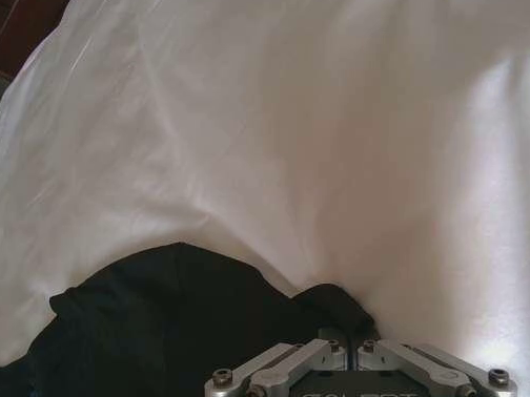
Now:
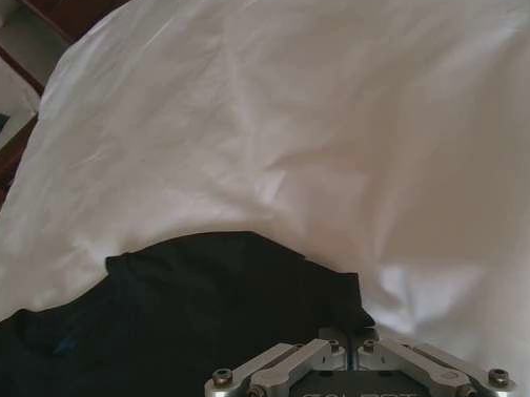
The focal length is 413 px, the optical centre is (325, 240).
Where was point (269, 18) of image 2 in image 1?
[176, 14]
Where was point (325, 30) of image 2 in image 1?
[228, 14]
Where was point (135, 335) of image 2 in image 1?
[95, 370]
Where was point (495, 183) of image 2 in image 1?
[400, 136]
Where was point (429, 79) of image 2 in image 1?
[329, 41]
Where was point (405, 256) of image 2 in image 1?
[324, 235]
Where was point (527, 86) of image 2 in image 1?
[421, 25]
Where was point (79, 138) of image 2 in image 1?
[24, 179]
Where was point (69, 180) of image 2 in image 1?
[20, 224]
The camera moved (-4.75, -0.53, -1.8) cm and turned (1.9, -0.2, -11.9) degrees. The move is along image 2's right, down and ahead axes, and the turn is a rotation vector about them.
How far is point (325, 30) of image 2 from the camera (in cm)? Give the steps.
Match in image 1: (228, 14)
Lens distortion: small
With the camera's turn undone = (228, 14) rotated by (-1.9, 0.2, 11.9) degrees = (278, 17)
Disparity in x = 278 - 325 = -47 px
Pixels from centre = 278 - 325 = -47 px
Depth = (focal length * move right - pixels from centre * move ahead) / disparity = (413 * (-4.75) - (-47) * (-1.8)) / (-47) = (-1961.75 - 84.6) / (-47) = -2046.35 / (-47) = 43.5 cm
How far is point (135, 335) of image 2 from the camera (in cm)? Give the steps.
Match in image 1: (95, 370)
Lens distortion: small
With the camera's turn undone = (95, 370) rotated by (-1.9, 0.2, 11.9) degrees = (71, 334)
Disparity in x = 71 - 135 = -64 px
Pixels from centre = 71 - 325 = -254 px
Depth = (focal length * move right - pixels from centre * move ahead) / disparity = (413 * (-4.75) - (-254) * (-1.8)) / (-64) = (-1961.75 - 457.2) / (-64) = -2418.95 / (-64) = 37.8 cm
